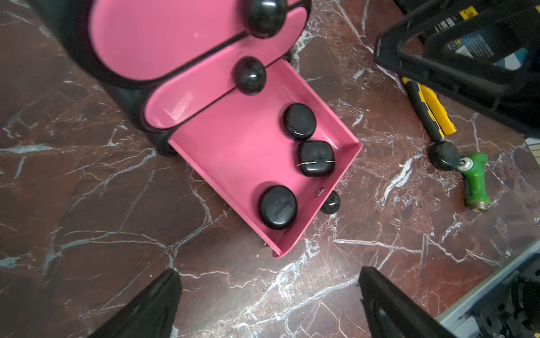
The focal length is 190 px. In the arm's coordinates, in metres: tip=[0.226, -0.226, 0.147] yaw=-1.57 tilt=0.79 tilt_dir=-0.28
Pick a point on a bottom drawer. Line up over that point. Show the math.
Bottom drawer: at (233, 151)
Spot straight below the gripper: (238, 247)
Error right in the image ≈ -0.011 m
Error up in the image ≈ 0.107 m
Image right, in the arm's axes = (cos(yaw), sin(yaw)) = (cos(-1.57), sin(-1.57)) = (0.001, -1.000)
Image up, in the arm's axes = (-sin(yaw), cos(yaw)) = (1.000, 0.001)
Move = error right × image right + error up × image up = -0.011 × (0.001, -1.000) + 0.107 × (1.000, 0.001) = (0.107, 0.011) m
New position = tip + move = (0.226, -0.226) + (0.107, 0.011) = (0.333, -0.215) m
Length of the move = √(0.107² + 0.011²) = 0.108 m
Lined up to begin with (within 0.02 m)? 0.108 ≥ 0.02, so no
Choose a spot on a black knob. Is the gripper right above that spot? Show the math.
Black knob: at (249, 75)
Spot straight below the gripper: (238, 247)
Error right in the image ≈ -0.009 m, after correcting for the viewing angle (in raw pixels, the point is right of the landing spot)
Error up in the image ≈ 0.137 m
Image right, in the arm's axes = (cos(yaw), sin(yaw)) = (cos(-1.57), sin(-1.57)) = (0.001, -1.000)
Image up, in the arm's axes = (-sin(yaw), cos(yaw)) = (1.000, 0.001)
Move = error right × image right + error up × image up = -0.009 × (0.001, -1.000) + 0.137 × (1.000, 0.001) = (0.137, 0.009) m
New position = tip + move = (0.226, -0.226) + (0.137, 0.009) = (0.363, -0.217) m
Length of the move = √(0.137² + 0.009²) = 0.137 m
Lined up (within 0.02 m)? 0.137 ≥ 0.02, so no
